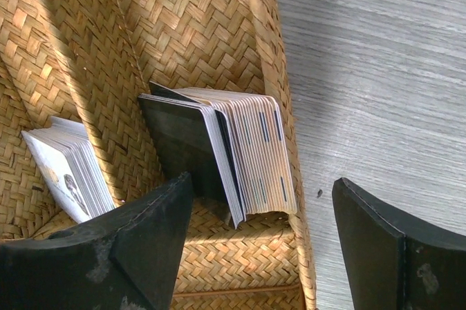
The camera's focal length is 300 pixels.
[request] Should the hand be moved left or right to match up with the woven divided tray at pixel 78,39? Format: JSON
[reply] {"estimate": "left"}
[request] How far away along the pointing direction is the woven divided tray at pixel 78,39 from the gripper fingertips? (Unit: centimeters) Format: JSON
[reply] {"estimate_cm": 2.6}
